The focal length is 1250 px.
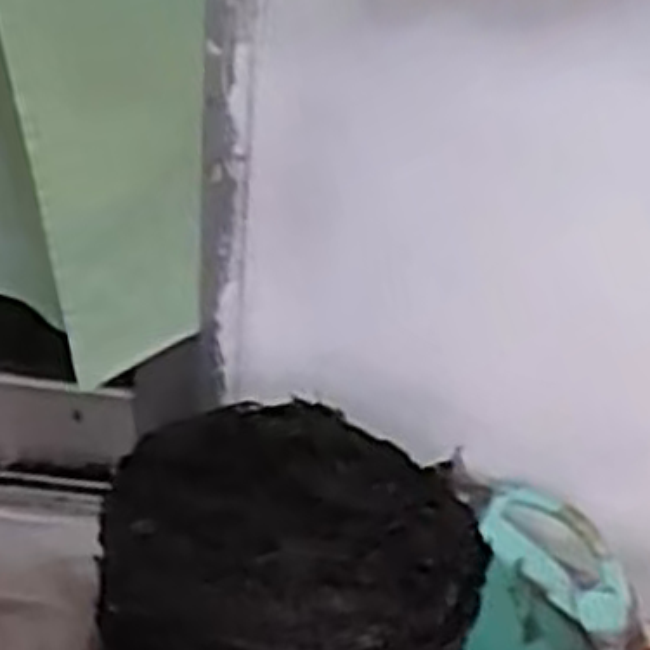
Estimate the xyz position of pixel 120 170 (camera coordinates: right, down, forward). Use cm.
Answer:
(-11.9, -9.0, 75.3)

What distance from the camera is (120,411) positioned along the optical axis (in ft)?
3.091

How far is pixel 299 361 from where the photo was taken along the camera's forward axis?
89.5cm

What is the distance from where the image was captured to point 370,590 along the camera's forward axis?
2.084 feet

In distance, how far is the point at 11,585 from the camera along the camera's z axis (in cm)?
93.4

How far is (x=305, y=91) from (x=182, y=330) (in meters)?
0.191

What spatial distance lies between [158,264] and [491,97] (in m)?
0.239

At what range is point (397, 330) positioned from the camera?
0.885m

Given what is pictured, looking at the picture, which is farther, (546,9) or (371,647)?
(546,9)

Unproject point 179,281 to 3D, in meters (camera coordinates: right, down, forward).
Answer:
(-0.096, -0.028, 0.842)

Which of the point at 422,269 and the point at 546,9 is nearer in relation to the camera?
the point at 546,9

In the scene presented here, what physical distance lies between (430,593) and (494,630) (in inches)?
10.13

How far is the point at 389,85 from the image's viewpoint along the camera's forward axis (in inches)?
30.68

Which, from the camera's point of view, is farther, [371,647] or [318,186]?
[318,186]

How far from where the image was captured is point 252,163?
80.4 cm

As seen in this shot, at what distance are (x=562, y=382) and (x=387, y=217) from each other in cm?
19.5

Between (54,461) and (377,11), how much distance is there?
0.432 meters

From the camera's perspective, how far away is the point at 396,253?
0.855 metres

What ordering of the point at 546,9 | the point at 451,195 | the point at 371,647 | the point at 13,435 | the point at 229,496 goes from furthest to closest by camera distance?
the point at 13,435 > the point at 451,195 > the point at 546,9 > the point at 229,496 > the point at 371,647

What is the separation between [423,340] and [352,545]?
0.266 meters

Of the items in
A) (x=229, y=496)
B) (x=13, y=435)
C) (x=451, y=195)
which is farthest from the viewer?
(x=13, y=435)

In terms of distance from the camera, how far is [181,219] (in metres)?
0.811

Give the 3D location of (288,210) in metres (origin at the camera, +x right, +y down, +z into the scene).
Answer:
(-0.023, -0.074, 0.827)
